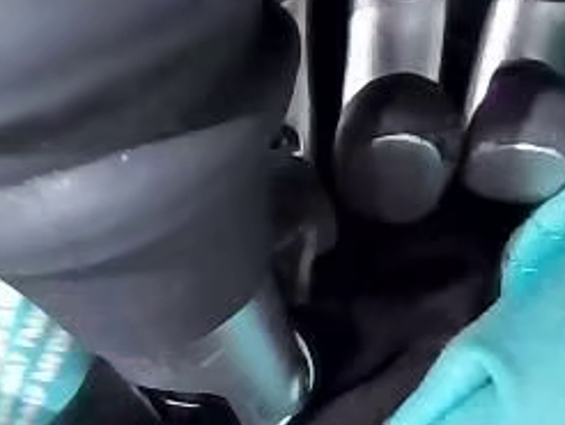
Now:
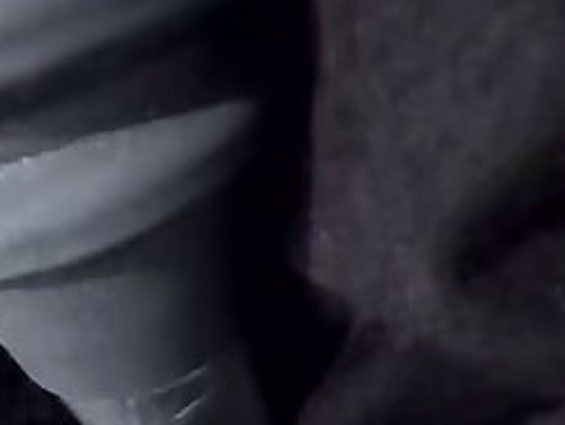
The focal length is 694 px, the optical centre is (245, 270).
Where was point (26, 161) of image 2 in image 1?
moved
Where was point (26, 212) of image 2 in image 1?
moved
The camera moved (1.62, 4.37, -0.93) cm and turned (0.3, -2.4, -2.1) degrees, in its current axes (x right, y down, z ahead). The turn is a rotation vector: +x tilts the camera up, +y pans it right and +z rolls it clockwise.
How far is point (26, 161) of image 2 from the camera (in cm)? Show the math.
Match in image 1: it moved, so can't triangulate
Estimated depth ≈ 5.4 cm
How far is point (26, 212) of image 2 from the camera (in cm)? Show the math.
Match in image 1: it moved, so can't triangulate
Estimated depth ≈ 5.3 cm
